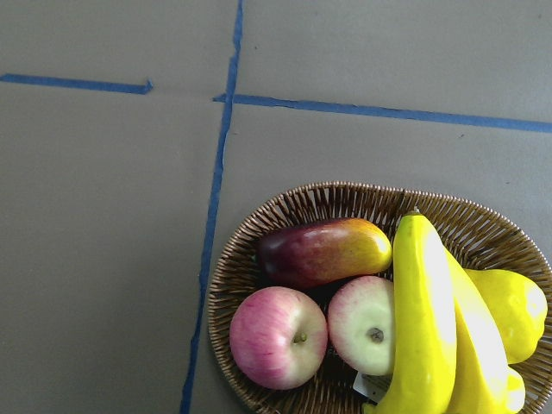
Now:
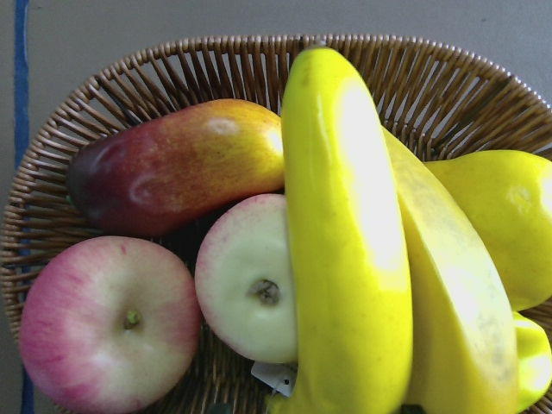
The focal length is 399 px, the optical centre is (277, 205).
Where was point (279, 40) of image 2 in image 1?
[390, 189]
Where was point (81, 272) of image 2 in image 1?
[282, 309]
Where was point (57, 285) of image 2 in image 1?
[268, 314]
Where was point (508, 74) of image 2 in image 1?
[517, 228]
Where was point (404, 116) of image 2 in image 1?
[453, 235]
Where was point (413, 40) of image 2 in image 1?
[466, 201]
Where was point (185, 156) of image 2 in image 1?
[333, 250]
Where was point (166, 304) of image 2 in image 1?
[317, 331]
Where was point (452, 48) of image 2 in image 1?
[487, 209]
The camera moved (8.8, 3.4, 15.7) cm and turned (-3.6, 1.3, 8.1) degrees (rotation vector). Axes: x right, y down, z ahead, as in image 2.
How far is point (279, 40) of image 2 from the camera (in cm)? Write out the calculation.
Same point in image 1: (390, 189)
Lens distortion: small
Corrected for the turn = (390, 189) rotated by (3.6, -1.3, -8.1) degrees = (376, 149)
Shift in y = 149 - 40 = 109 px
Pixels from centre = 149 - 205 = -56 px
Depth = (focal length * move down - pixels from centre * move ahead) / shift = (399 * 3.4 - (-56) * 15.7) / 109 = (1356.6 - (-879.2)) / 109 = 2235.8 / 109 = 20.5 cm
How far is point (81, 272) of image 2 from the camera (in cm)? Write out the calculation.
Same point in image 1: (282, 309)
Lens distortion: small
Corrected for the turn = (282, 309) rotated by (3.6, -1.3, -8.1) degrees = (286, 282)
Shift in x = 286 - 81 = 205 px
Pixels from centre = 286 - 277 = 9 px
Depth = (focal length * move right - pixels from centre * move ahead) / shift = (399 * 8.8 - 9 * 15.7) / 205 = (3511.2 - 141.3) / 205 = 3369.9 / 205 = 16.4 cm
